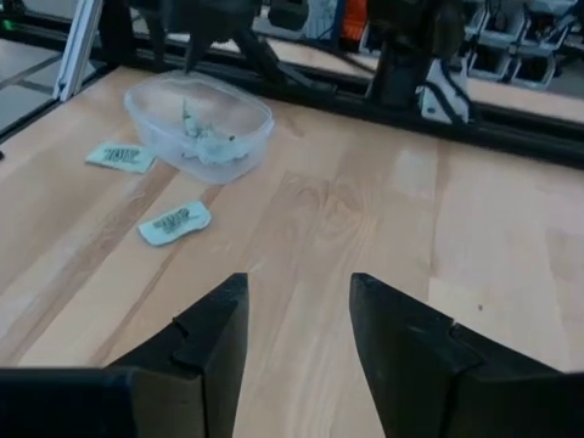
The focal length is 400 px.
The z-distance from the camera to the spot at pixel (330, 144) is 16.8 inches.
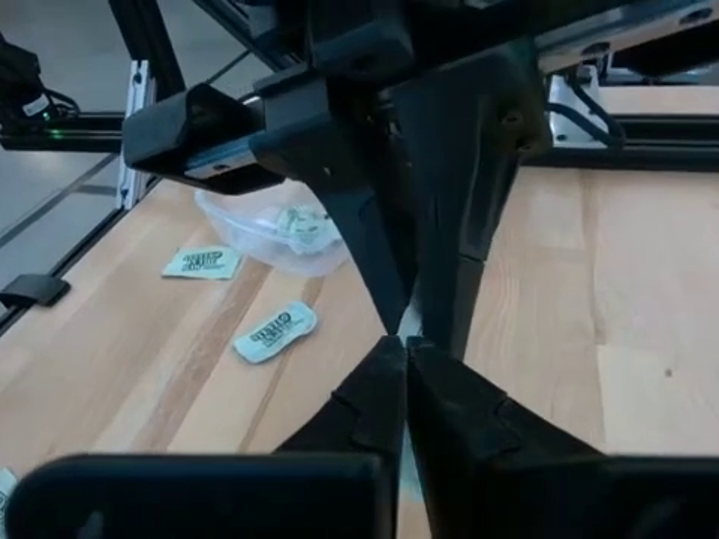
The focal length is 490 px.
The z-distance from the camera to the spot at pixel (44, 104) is 24.1 inches.
